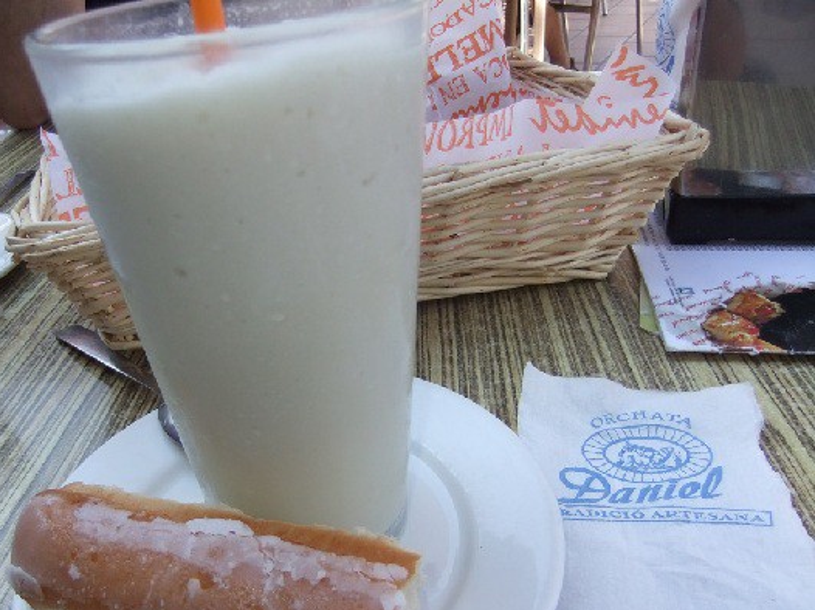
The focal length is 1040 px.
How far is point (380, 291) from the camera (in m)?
0.302
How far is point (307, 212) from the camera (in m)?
0.278
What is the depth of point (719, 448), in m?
0.360
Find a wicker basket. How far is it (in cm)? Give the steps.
Location: (454, 217)
Edge pixels: (33, 267), (702, 149)
Apparent size = √((702 - 33)² + (267 - 149)²) = 679 px
Physical size ≈ 28.0 cm
Distance from the camera = focal length × physical size / apparent size = 1040 × 28.0 / 679 = 42.9 cm
